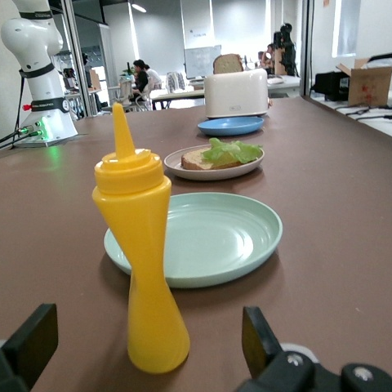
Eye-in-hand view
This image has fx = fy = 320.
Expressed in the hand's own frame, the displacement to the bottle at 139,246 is 1 cm to the left, 3 cm up and 1 cm forward.
